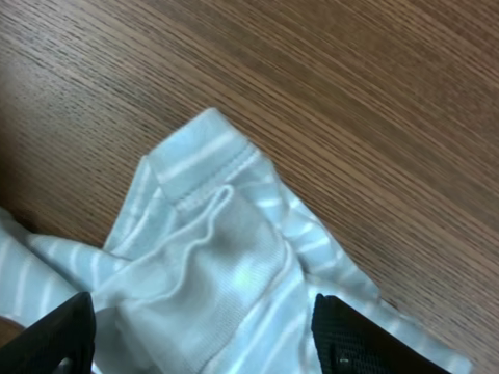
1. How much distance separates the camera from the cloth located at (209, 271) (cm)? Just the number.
13.6
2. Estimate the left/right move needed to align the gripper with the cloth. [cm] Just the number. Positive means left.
0.1
